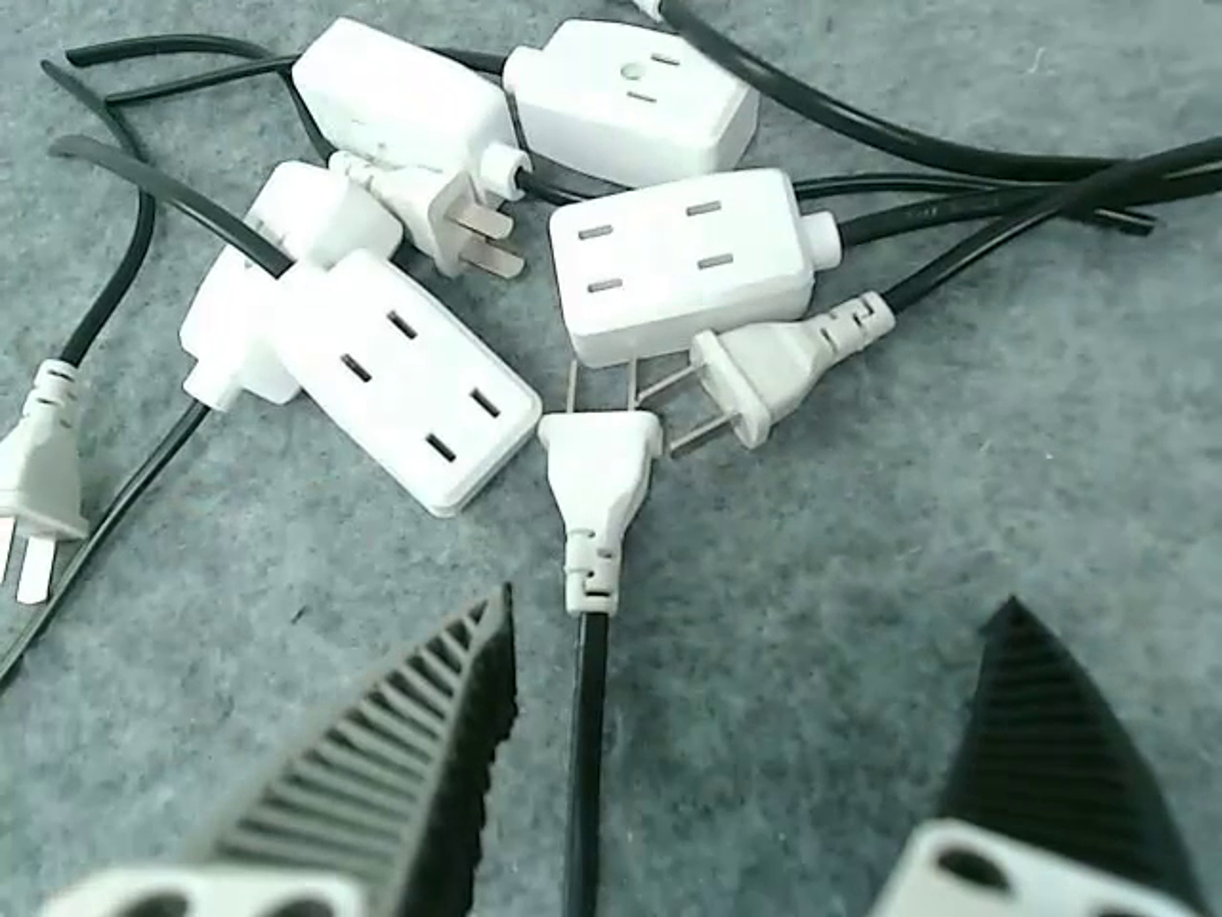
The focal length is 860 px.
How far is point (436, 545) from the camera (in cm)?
16.3
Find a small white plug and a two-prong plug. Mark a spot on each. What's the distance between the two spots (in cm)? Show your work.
Small white plug: pixel (41, 463), depth ≈ 16.6 cm
Two-prong plug: pixel (600, 449), depth ≈ 14.7 cm
Gap in the image plane ≈ 10.8 cm
Depth gap = 16.6 − 14.7 = 1.9 cm
Total distance = √(gap in the image plane² + depth gap²) = √(10.8² + 1.9²) = 11.0 cm
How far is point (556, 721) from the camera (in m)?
0.149
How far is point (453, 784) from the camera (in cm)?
9.0
